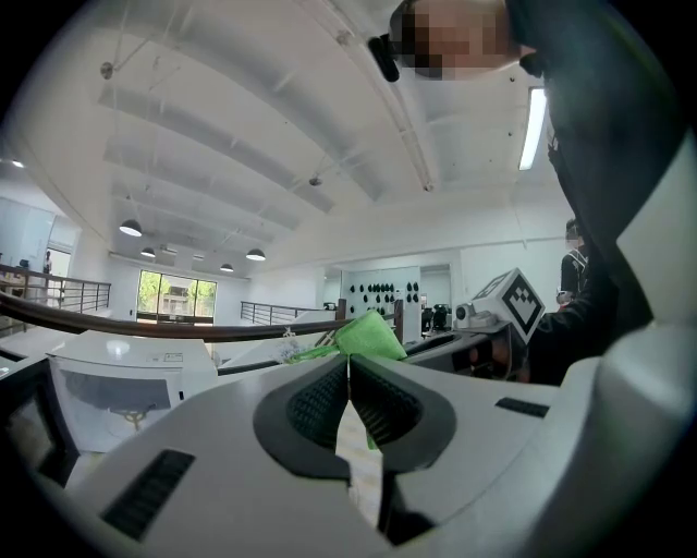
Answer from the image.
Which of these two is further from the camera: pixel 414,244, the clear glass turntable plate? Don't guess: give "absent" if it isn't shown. absent
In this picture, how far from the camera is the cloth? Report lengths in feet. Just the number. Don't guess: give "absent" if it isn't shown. 0.5
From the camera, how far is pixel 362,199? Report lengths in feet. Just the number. 12.1
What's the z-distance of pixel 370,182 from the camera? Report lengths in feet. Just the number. 10.4
